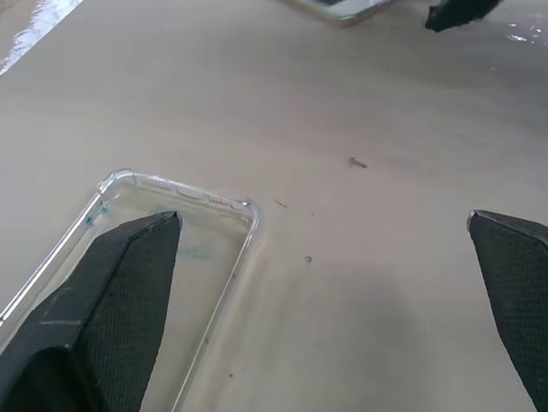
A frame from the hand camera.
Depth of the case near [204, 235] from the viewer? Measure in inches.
Close to 5 in.
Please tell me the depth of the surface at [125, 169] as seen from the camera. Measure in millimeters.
Around 149 mm.
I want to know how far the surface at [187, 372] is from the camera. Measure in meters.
Looks like 0.11 m.
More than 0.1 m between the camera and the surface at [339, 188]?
Yep
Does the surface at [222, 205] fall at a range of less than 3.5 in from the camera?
Nope
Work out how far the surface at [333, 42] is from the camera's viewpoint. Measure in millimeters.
About 219 mm.
